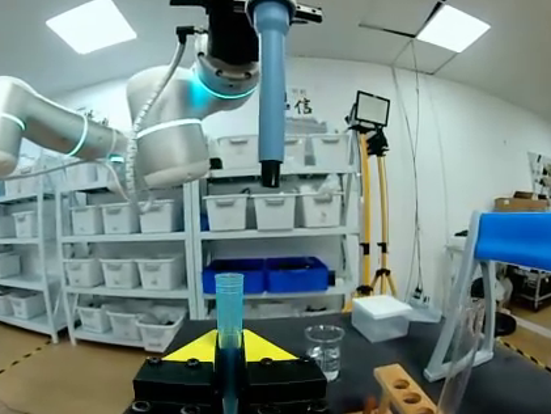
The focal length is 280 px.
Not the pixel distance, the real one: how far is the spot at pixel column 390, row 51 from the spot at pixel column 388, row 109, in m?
1.14 meters
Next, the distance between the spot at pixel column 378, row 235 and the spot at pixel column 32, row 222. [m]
3.14 meters
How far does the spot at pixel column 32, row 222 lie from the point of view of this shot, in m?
1.71 meters
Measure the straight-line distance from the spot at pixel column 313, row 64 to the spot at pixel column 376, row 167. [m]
1.18 meters
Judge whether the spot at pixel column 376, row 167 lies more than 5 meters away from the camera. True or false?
false
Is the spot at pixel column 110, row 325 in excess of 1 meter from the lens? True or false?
true
